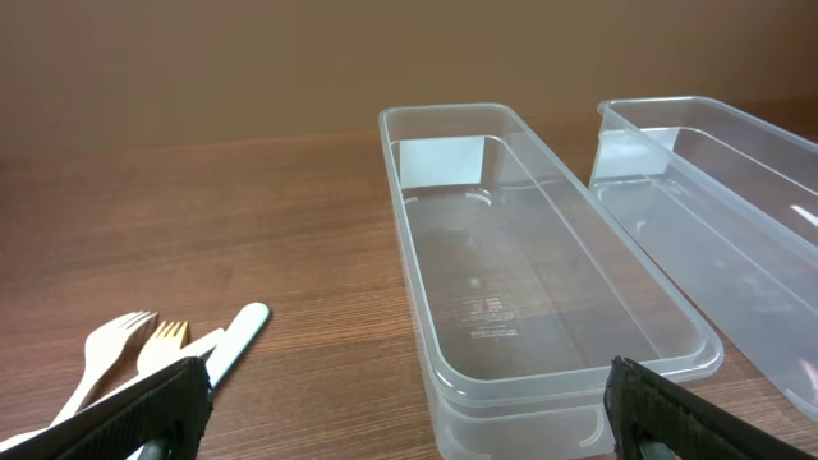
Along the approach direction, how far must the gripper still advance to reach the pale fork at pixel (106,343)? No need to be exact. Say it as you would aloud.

Fifteen centimetres

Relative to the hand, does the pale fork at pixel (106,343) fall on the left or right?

Left

